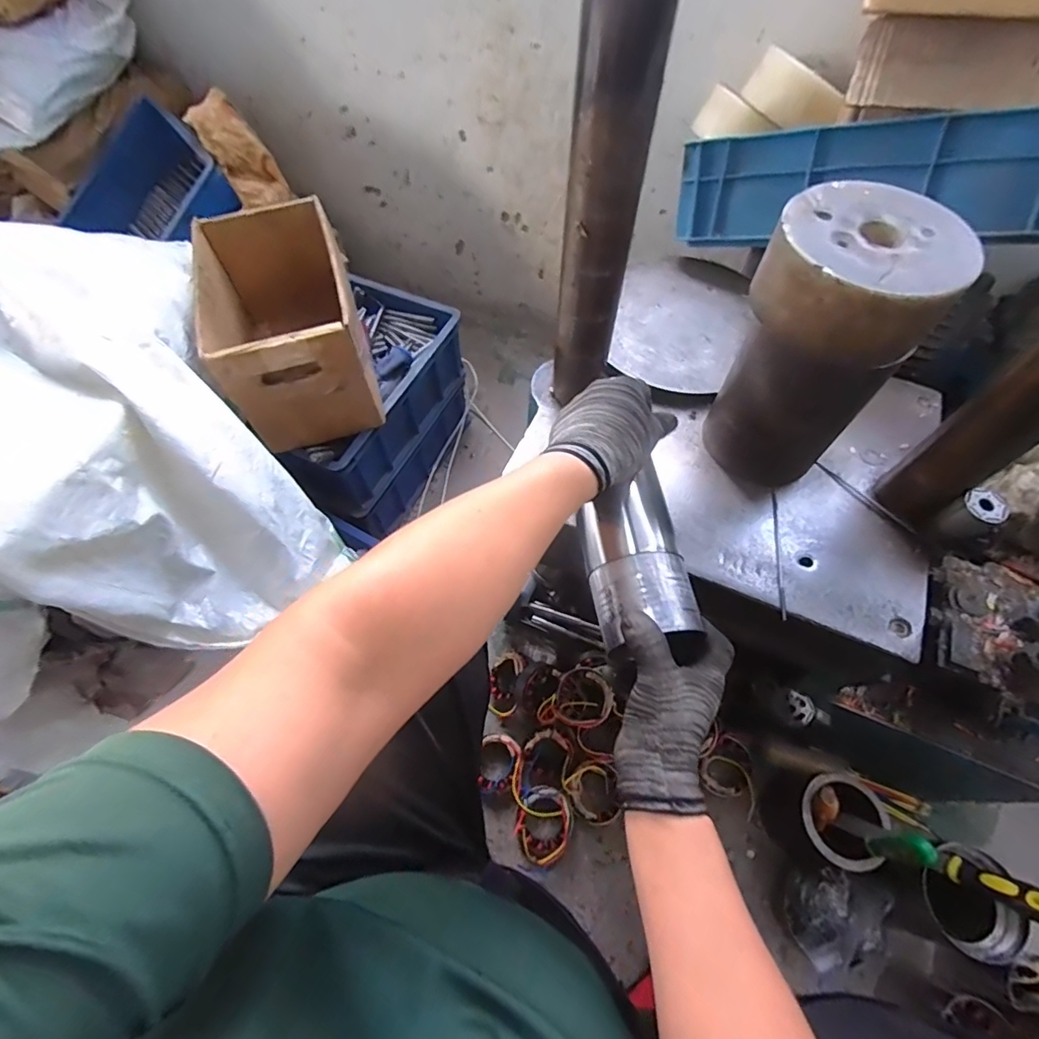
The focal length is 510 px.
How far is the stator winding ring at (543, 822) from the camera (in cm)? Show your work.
Opposite edges: (543, 785), (543, 868)
True span ≈ 12.6 cm
Span in pixels = 868 − 785 = 83 px
Depth = focal length × true span ÷ span in pixels = 510 × 12.6 ÷ 83 = 77.4 cm
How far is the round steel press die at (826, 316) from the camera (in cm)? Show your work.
Opposite edges: (938, 202), (714, 461)
True span ≈ 34.1 cm
Span in pixels = √((938 − 714)² + (461 − 202)²) = 342 px
Depth = focal length × true span ÷ span in pixels = 510 × 34.1 ÷ 342 = 50.9 cm
